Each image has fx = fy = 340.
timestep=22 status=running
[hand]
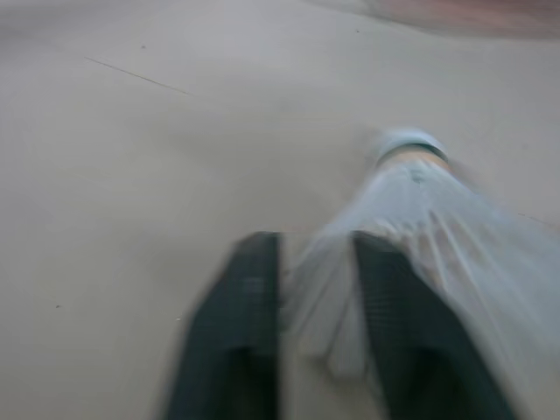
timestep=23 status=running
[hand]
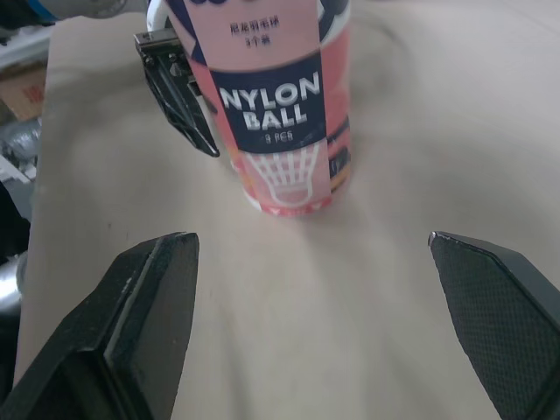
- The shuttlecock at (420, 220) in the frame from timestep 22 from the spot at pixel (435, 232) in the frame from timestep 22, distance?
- 0.6 centimetres
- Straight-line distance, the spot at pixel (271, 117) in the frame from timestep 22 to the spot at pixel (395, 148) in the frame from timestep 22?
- 5.5 centimetres
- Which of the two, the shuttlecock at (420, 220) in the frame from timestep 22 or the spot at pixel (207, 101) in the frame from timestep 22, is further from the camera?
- the spot at pixel (207, 101) in the frame from timestep 22
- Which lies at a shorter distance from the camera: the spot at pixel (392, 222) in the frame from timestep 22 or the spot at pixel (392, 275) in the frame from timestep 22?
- the spot at pixel (392, 275) in the frame from timestep 22
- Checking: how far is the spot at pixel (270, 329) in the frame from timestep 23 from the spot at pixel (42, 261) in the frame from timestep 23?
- 14.7 centimetres
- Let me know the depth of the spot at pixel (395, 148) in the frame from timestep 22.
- 13.3 centimetres
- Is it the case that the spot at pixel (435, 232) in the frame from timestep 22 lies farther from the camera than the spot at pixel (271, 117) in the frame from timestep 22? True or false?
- false
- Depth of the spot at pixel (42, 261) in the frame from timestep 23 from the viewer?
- 20.2 centimetres
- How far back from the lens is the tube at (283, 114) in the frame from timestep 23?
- 13.4 centimetres
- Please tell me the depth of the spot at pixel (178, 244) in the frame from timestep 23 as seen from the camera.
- 8.1 centimetres
